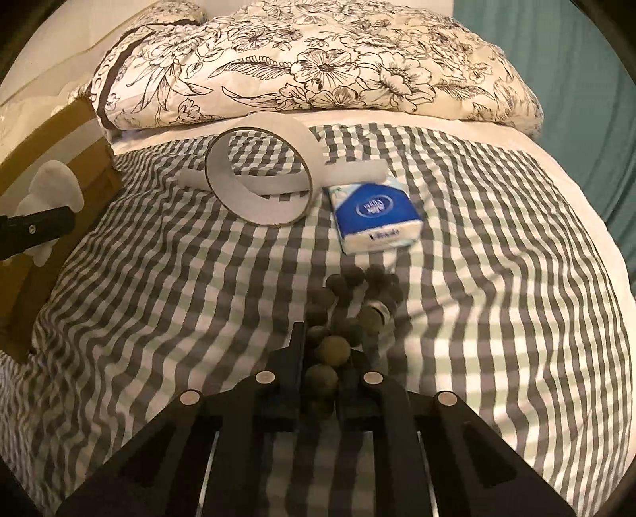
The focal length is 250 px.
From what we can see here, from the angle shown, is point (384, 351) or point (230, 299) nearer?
point (384, 351)

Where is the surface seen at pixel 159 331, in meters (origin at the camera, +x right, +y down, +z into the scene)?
(-0.097, 0.039, 0.125)

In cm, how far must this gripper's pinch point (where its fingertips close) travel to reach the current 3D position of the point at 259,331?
3.3

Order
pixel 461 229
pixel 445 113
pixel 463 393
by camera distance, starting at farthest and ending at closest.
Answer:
1. pixel 445 113
2. pixel 461 229
3. pixel 463 393

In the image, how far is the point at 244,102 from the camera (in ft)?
1.037

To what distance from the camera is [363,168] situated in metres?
0.171

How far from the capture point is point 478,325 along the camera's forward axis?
0.386ft

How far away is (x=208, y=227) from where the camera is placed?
0.593 ft

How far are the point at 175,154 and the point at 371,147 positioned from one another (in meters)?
0.259

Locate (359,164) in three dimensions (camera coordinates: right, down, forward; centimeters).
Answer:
(3.2, -7.7, 17.1)

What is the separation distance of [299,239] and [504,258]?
0.499 feet

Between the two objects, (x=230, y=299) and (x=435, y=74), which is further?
(x=435, y=74)

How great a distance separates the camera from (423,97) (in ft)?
1.000

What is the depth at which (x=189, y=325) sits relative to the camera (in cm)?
12.9

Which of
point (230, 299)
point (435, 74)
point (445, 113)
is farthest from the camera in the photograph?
point (445, 113)

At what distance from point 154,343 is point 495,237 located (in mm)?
248

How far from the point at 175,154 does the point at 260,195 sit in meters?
0.200

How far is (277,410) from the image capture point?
2.53 inches

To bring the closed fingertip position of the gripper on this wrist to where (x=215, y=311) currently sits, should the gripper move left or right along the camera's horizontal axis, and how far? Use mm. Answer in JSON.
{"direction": "left", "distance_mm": 62}

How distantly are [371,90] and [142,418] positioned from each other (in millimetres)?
451

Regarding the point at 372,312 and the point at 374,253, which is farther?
the point at 374,253

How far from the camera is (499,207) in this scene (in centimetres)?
17.2

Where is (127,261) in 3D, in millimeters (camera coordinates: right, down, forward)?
(-164, -5, 165)

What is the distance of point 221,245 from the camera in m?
0.169

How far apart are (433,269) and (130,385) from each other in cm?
19.6

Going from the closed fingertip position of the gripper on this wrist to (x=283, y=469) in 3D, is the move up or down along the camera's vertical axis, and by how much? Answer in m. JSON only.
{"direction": "down", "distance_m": 0.053}

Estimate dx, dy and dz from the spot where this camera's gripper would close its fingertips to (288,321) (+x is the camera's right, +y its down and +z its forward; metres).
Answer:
(-0.017, -0.007, 0.003)
